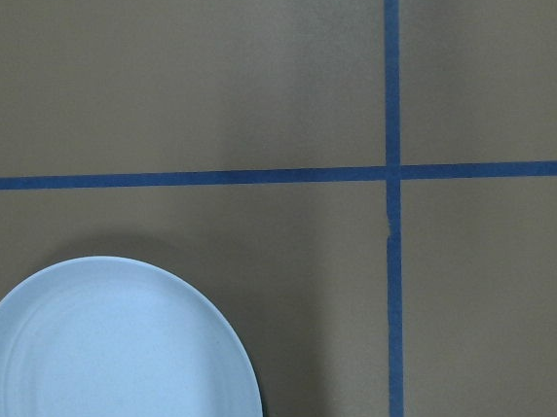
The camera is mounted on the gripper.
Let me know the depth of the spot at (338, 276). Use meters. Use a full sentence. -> The scene depth at the spot at (338, 276) is 0.328 meters.
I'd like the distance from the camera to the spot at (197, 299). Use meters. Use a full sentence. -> From the viewpoint of this photo, the spot at (197, 299) is 0.317 meters away.
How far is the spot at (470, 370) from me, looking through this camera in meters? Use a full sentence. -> The spot at (470, 370) appears at a camera distance of 0.314 meters.
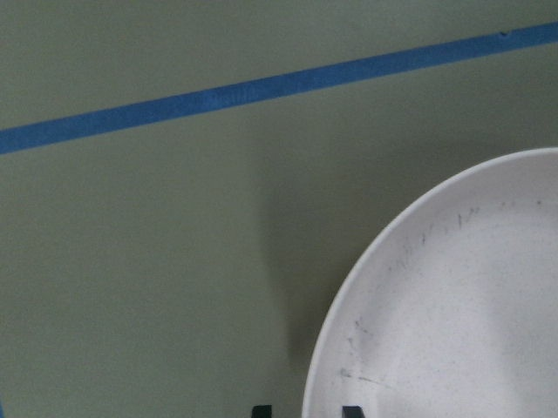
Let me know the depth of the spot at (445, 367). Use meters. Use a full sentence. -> The scene depth at the spot at (445, 367) is 0.183 meters.
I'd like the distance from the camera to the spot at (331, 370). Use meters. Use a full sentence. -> From the viewpoint of this photo, the spot at (331, 370) is 0.170 meters away.
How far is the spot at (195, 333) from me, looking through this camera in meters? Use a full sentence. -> The spot at (195, 333) appears at a camera distance of 0.179 meters.
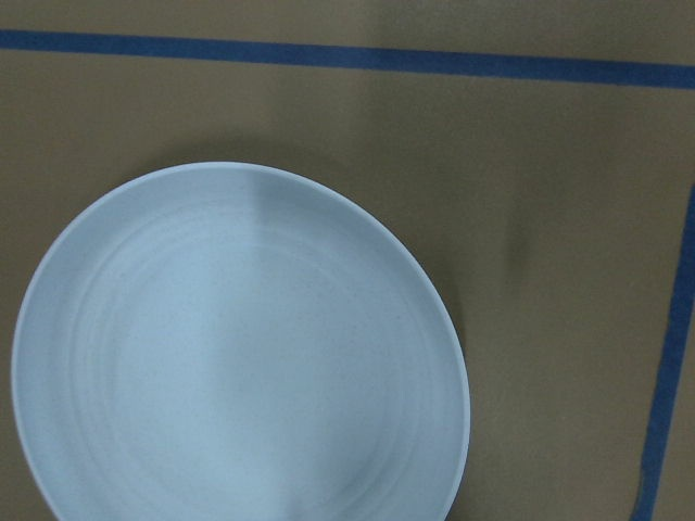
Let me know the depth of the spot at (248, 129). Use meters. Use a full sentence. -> The scene depth at the spot at (248, 129) is 0.254 meters.
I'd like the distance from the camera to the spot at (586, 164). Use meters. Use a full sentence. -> From the viewpoint of this photo, the spot at (586, 164) is 0.232 meters away.
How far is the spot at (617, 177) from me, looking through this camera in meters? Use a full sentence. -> The spot at (617, 177) appears at a camera distance of 0.231 meters.
